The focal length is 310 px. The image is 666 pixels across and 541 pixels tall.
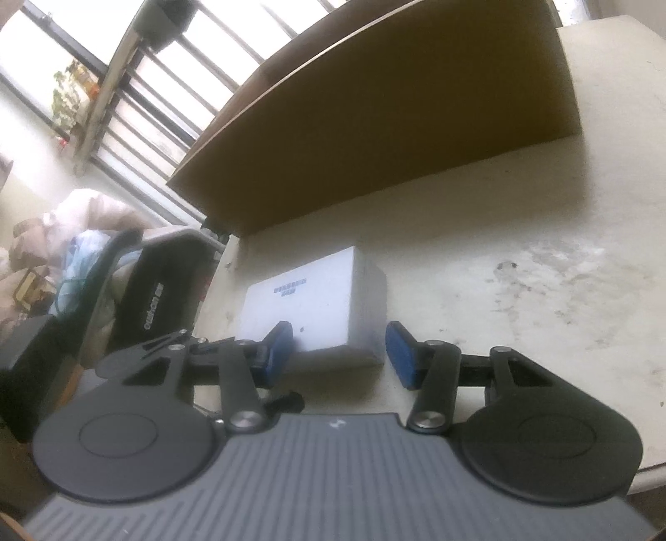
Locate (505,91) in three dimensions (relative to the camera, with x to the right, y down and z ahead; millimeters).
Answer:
(109, -103, 151)

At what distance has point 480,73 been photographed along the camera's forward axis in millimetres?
147

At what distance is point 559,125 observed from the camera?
0.15m

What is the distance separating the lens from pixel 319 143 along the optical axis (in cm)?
23.1

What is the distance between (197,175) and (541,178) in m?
0.31

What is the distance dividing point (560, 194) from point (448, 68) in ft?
0.34

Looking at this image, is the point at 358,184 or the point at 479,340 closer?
the point at 479,340

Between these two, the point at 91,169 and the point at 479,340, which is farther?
the point at 91,169

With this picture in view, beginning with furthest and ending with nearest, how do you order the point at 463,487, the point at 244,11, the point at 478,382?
1. the point at 244,11
2. the point at 478,382
3. the point at 463,487

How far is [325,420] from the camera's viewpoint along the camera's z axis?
5.7cm

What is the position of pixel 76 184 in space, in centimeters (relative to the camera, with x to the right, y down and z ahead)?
(-143.0, -38.6, 123.0)

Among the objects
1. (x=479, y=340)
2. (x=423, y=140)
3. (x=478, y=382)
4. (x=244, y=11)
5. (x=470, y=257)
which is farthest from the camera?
(x=244, y=11)

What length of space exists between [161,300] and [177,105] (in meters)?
0.80

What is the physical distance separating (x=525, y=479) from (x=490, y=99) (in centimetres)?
19.9

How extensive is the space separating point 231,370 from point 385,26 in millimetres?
184

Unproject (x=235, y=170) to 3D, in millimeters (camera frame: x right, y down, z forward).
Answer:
(-94, -81, 277)

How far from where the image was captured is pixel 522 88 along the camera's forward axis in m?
0.14

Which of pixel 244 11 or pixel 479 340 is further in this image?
pixel 244 11

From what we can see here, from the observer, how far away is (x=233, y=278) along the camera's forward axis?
0.36 m

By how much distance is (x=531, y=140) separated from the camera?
175mm

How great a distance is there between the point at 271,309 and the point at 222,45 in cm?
93.8

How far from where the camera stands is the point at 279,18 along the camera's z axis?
653 mm

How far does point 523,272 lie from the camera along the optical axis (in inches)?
5.64
